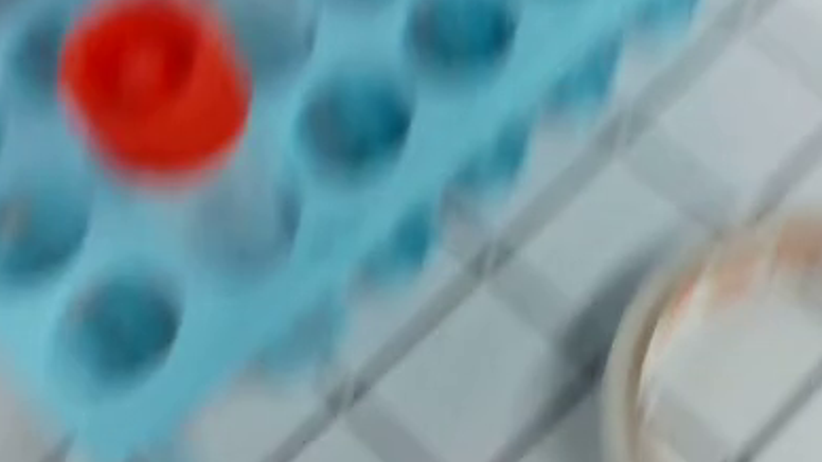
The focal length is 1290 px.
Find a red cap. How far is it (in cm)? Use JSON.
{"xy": [151, 75], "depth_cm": 23.2}
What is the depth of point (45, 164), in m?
0.30
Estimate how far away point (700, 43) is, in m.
0.36
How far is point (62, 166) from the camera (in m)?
0.30
